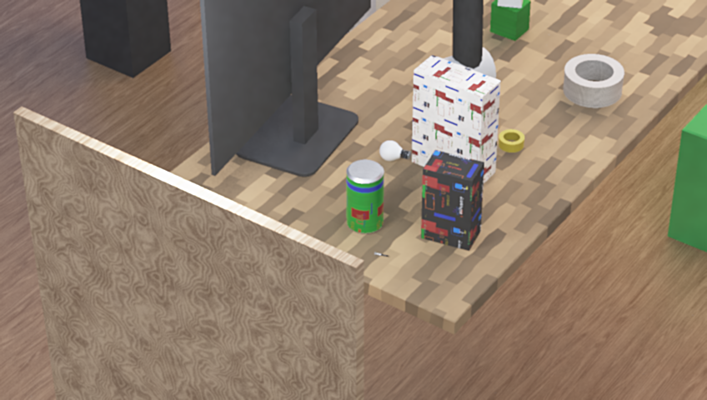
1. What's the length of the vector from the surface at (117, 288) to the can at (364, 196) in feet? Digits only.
1.5
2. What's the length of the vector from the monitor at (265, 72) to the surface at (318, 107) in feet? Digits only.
0.7
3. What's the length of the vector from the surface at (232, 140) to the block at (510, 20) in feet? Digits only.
2.5
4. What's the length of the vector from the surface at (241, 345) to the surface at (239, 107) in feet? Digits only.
1.6
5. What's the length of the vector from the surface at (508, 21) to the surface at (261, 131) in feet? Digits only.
2.0
